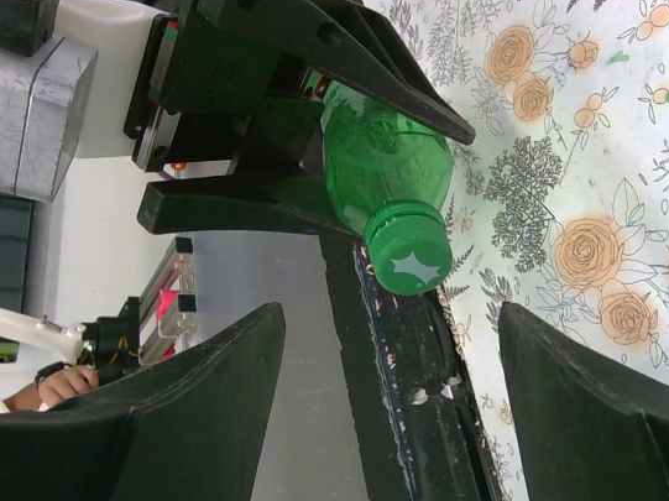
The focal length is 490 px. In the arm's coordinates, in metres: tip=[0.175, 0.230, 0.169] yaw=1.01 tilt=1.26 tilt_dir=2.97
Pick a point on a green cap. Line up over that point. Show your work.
Green cap: pixel (404, 238)
Spot straight below the gripper: (625, 328)
Offset right in the image ≈ -0.011 m
Offset up in the image ≈ 0.027 m
Image right, in the arm's axes = (cos(yaw), sin(yaw)) = (cos(1.01), sin(1.01)) = (0.532, 0.847)
Image up, in the arm's axes = (-sin(yaw), cos(yaw)) = (-0.847, 0.532)
Move = offset right × image right + offset up × image up = -0.011 × (0.532, 0.847) + 0.027 × (-0.847, 0.532) = (-0.029, 0.005) m
Target = tip + move = (0.175, 0.230) + (-0.029, 0.005) = (0.146, 0.235) m
Distance to move = √((-0.029)² + 0.005²) = 0.029 m
Lined up before moving (within 0.02 m)? 0.029 ≥ 0.02, so no
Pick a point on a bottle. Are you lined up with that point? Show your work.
Bottle: pixel (388, 167)
Spot straight below the gripper: (625, 328)
Offset right in the image ≈ -0.031 m
Offset up in the image ≈ 0.062 m
Image right, in the arm's axes = (cos(yaw), sin(yaw)) = (cos(1.01), sin(1.01)) = (0.532, 0.847)
Image up, in the arm's axes = (-sin(yaw), cos(yaw)) = (-0.847, 0.532)
Move = offset right × image right + offset up × image up = -0.031 × (0.532, 0.847) + 0.062 × (-0.847, 0.532) = (-0.069, 0.007) m
Target = tip + move = (0.175, 0.230) + (-0.069, 0.007) = (0.106, 0.237) m
Distance to move = √((-0.069)² + 0.007²) = 0.069 m
Lined up (within 0.02 m)? 0.069 ≥ 0.02, so no
